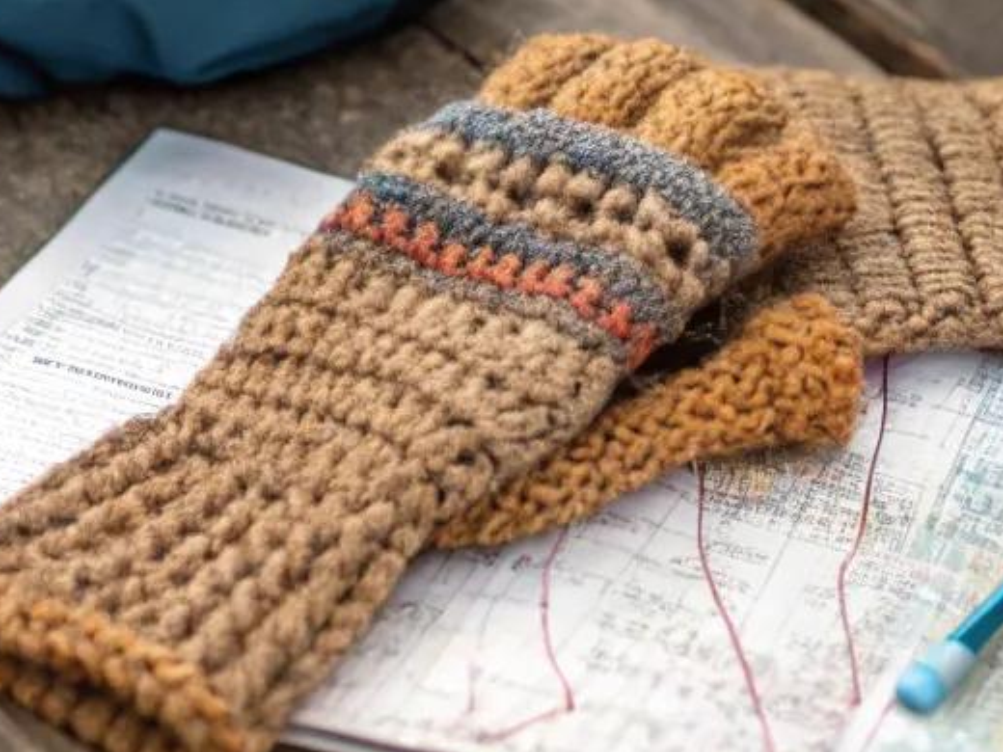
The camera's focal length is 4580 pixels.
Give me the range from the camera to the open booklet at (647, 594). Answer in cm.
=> 101.7 cm.
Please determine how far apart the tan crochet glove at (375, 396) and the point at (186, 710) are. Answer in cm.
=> 9.5 cm.
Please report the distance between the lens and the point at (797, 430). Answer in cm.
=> 104.4 cm.
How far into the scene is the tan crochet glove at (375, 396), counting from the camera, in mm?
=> 1033 mm.
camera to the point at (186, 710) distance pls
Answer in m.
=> 0.970 m.
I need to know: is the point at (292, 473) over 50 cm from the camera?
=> Yes.
